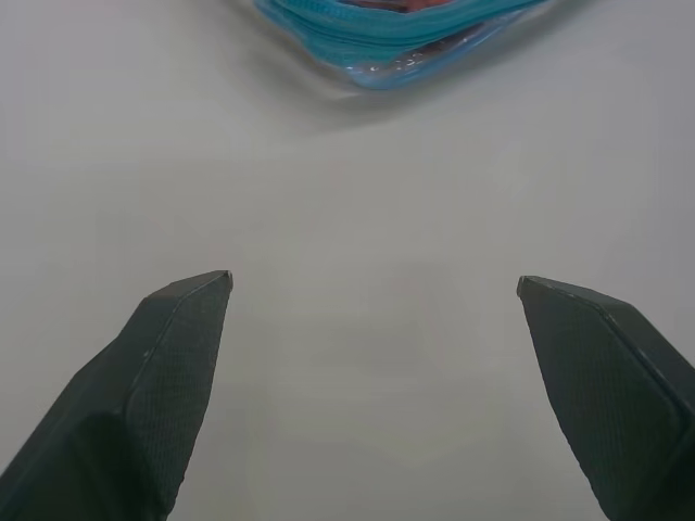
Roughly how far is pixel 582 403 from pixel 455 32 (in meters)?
0.15

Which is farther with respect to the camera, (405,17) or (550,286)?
(405,17)

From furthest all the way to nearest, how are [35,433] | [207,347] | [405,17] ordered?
[405,17], [207,347], [35,433]

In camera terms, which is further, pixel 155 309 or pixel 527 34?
pixel 527 34

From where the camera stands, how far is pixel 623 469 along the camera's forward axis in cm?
6.4

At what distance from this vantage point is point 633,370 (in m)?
0.06

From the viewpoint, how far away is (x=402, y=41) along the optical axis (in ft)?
0.55

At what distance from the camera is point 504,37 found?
0.18 metres

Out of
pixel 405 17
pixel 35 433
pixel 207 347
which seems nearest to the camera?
pixel 35 433

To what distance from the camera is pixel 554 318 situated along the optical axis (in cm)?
8.5

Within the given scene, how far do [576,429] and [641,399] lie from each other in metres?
0.02

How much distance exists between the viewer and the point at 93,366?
0.198ft

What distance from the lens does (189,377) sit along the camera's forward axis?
0.07 meters

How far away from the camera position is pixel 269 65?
0.19m

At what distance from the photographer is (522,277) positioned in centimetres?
10.0

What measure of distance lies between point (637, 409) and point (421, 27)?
0.498ft

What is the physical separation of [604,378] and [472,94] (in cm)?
13.1

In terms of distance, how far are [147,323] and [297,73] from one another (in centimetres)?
15.0

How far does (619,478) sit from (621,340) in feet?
0.07

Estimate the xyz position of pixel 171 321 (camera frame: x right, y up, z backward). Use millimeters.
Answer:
(-28, -10, -69)

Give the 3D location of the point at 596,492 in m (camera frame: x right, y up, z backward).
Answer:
(0.041, -0.038, -0.069)

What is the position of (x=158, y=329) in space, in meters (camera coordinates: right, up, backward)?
(-0.029, -0.010, -0.066)

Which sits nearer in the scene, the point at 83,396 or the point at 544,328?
the point at 83,396
